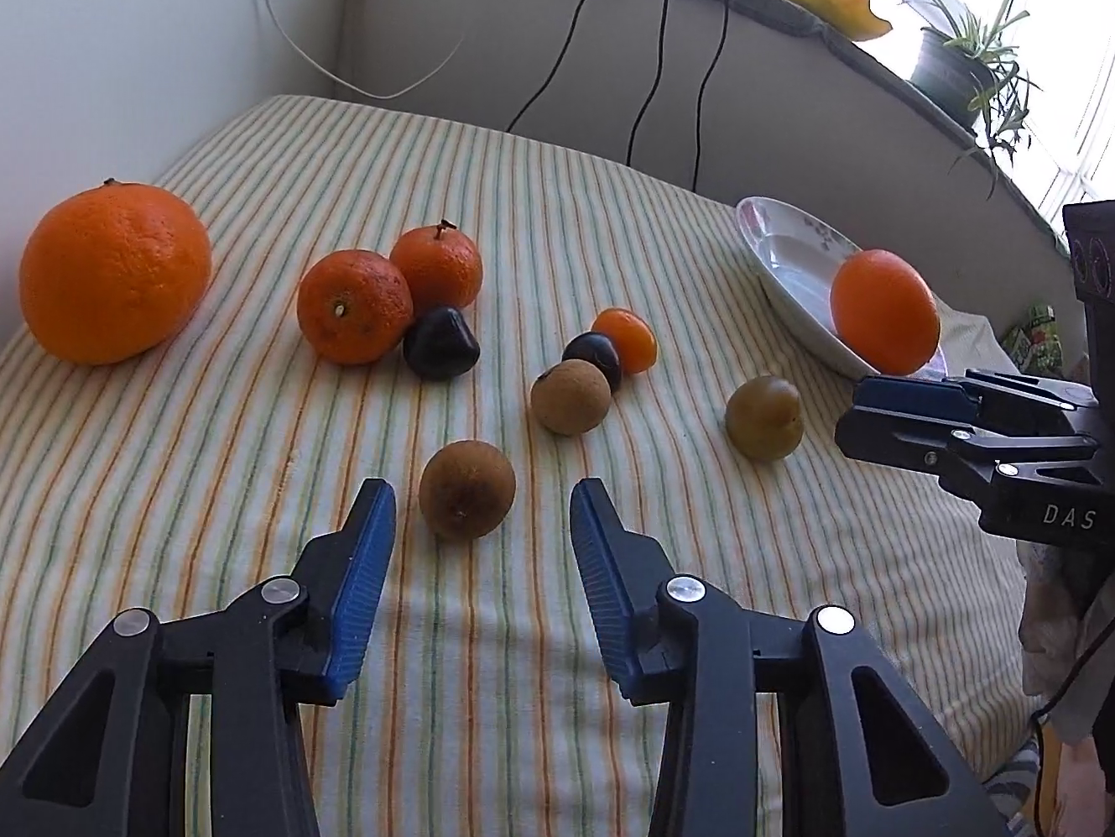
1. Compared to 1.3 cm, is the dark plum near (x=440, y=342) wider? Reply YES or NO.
YES
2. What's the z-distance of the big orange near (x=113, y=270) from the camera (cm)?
It's 12.3 cm away.
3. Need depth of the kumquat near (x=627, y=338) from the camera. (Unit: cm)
19.4 cm, roughly.
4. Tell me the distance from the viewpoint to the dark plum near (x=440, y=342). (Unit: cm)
Approximately 17.1 cm.
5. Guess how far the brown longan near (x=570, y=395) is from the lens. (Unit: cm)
The depth is 16.0 cm.
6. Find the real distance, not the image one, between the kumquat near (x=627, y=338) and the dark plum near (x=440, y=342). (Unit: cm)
I'd say 7.3 cm.
